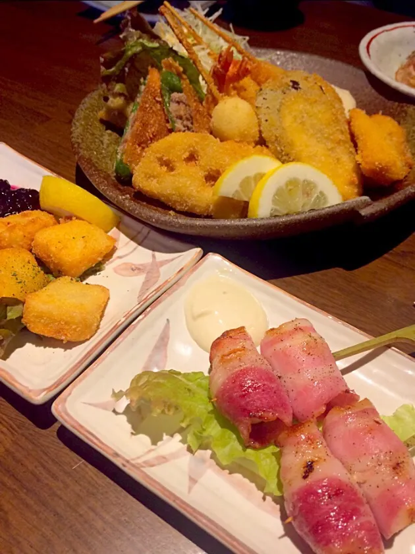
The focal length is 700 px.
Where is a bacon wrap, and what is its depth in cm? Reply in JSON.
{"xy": [248, 389], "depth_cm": 31.6}
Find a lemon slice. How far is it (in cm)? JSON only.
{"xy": [292, 191], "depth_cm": 39.4}
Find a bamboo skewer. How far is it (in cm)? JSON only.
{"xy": [190, 50], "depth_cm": 48.2}
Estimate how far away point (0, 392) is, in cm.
34.6
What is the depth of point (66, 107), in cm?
54.9
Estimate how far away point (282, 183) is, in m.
0.392
